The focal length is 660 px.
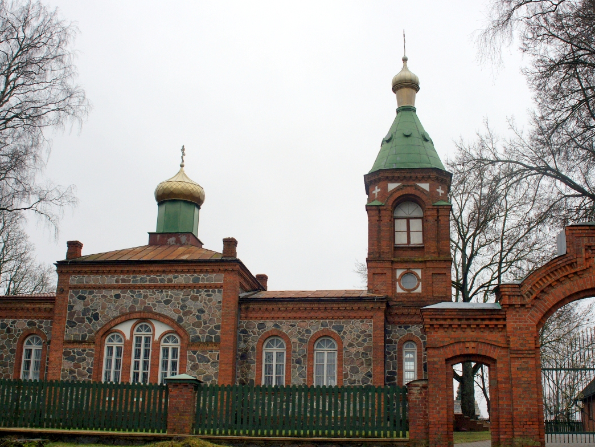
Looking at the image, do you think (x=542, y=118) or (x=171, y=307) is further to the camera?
(x=171, y=307)

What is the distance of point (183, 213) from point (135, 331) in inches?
216

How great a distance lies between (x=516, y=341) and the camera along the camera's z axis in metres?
13.8

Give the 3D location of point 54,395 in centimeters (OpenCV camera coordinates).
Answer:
(-586, 416, 1602)

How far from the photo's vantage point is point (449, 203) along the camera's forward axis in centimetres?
2250

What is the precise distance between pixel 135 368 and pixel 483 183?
1192cm

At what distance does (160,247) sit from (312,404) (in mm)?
10351

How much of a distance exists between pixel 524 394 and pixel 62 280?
577 inches

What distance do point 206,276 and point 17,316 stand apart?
22.1 feet

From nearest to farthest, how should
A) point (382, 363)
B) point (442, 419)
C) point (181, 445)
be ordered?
point (181, 445), point (442, 419), point (382, 363)

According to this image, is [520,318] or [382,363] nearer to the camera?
[520,318]

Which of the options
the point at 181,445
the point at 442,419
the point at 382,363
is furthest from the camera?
the point at 382,363

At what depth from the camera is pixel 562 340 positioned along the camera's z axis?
2573 centimetres

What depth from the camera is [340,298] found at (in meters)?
20.7

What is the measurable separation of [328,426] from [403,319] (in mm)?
6776

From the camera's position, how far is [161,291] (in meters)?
20.9

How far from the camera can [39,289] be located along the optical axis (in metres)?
32.8

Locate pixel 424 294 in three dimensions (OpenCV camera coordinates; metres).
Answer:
(4.19, 2.34, 21.73)

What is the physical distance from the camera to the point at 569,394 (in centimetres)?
3126

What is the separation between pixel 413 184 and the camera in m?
22.8

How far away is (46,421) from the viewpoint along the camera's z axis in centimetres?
1579

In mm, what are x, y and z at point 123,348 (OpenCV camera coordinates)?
(-5404, 3890, 20616)
